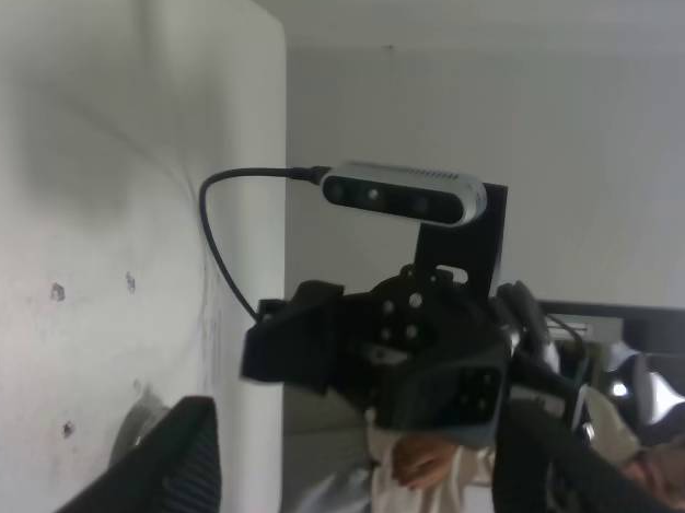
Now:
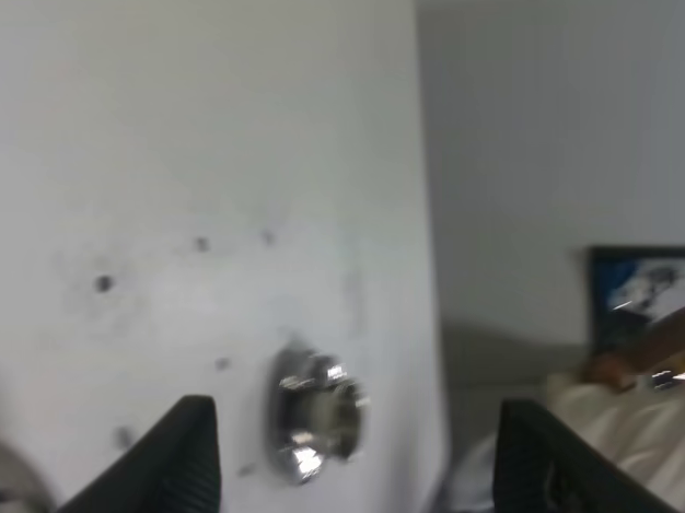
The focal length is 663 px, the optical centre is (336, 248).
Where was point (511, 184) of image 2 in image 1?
[353, 228]
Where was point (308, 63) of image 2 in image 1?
[180, 97]
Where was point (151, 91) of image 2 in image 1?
[16, 116]
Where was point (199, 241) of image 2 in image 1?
[56, 287]
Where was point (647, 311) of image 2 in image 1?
hidden
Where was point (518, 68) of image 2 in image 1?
[365, 119]
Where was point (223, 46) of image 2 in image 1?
[97, 72]
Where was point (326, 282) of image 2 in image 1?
[183, 329]
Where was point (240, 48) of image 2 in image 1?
[114, 75]
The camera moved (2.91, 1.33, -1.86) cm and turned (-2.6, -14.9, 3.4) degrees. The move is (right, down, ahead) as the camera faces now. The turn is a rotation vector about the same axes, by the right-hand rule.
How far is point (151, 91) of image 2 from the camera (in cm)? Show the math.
Same point in image 1: (16, 116)
Lens distortion: small
Corrected for the turn = (16, 116) rotated by (2.6, 14.9, -3.4) degrees = (200, 110)
Disparity in x = 200 - 151 = 49 px
Pixels from centre = 200 - 336 = -136 px
Depth = (focal length * move right - pixels from centre * move ahead) / disparity = (663 * 2.91 - (-136) * (-1.86)) / 49 = (1929.33 - 252.96) / 49 = 1676.37 / 49 = 34.2 cm
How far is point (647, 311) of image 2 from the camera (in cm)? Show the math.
Same point in image 1: hidden, so can't triangulate
Depth ≈ 123.3 cm
